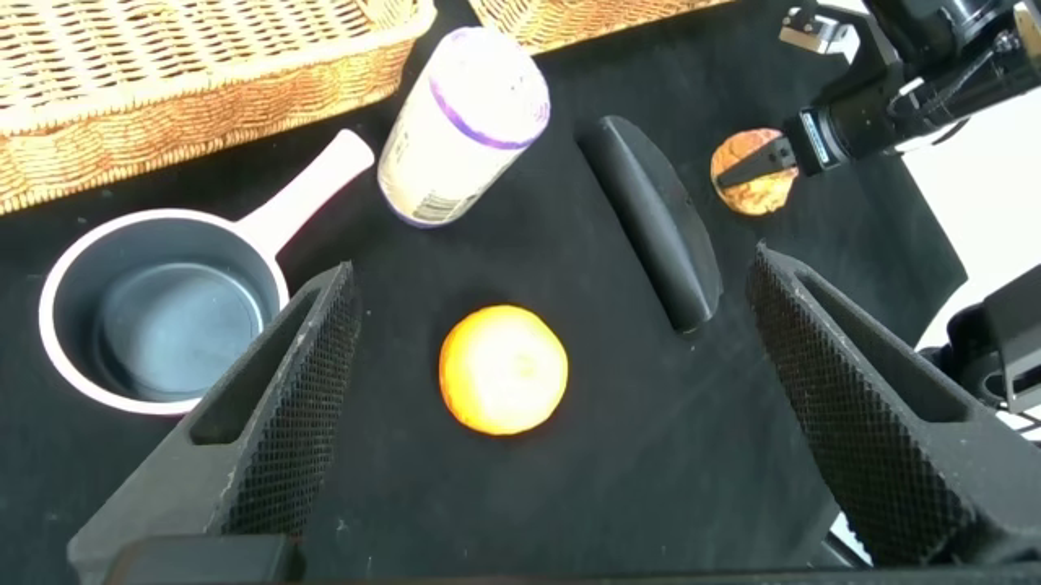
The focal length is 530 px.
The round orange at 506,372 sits 285 millimeters from the camera.
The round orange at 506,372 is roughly 74 millimeters across.
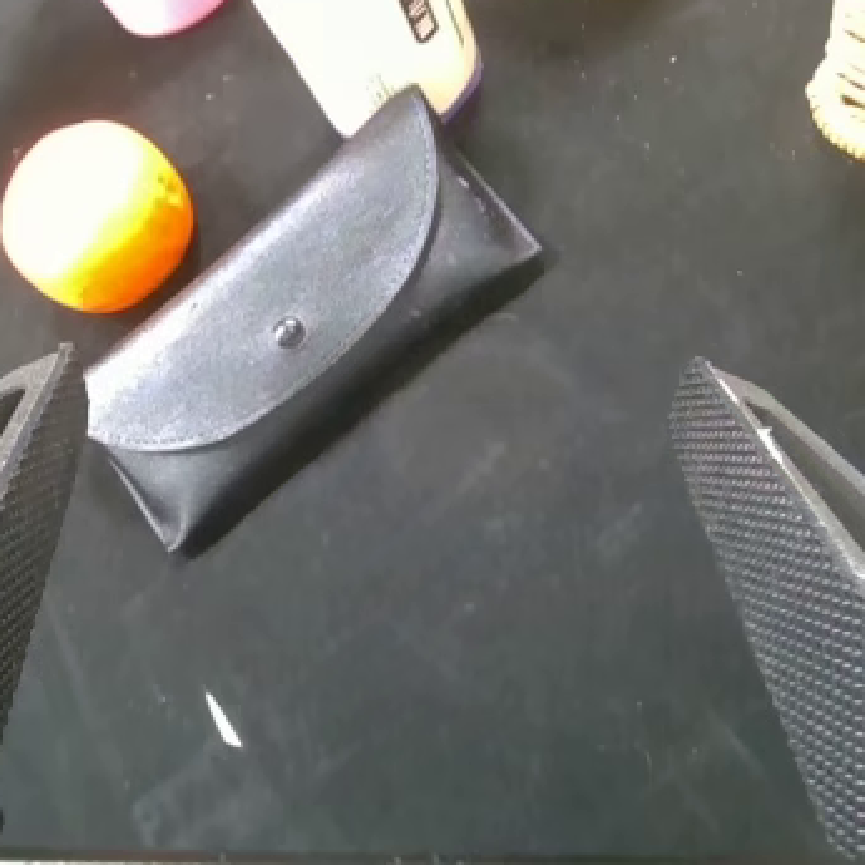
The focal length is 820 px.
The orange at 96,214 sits 305 millimeters from the camera.
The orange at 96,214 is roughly 75 millimeters across.
